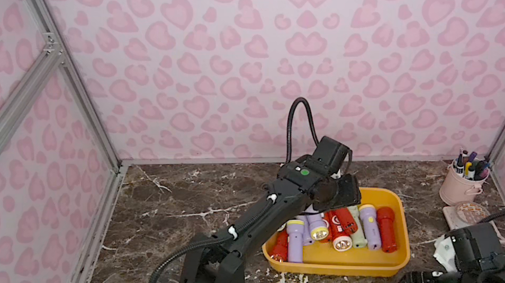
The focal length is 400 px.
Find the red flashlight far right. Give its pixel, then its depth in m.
(386, 216), 1.047 m
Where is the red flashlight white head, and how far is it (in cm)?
(343, 241), 100.4 cm
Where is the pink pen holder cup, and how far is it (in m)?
(456, 190), 1.054 m
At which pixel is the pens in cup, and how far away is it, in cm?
(468, 165), 102.3 cm
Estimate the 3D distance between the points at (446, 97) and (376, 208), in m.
0.370
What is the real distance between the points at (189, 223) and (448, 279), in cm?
68.5
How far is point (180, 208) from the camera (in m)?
1.125
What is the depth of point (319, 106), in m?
1.124
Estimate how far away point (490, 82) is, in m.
1.066
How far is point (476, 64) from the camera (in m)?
1.026
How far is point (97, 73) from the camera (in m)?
1.034
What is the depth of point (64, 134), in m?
1.020
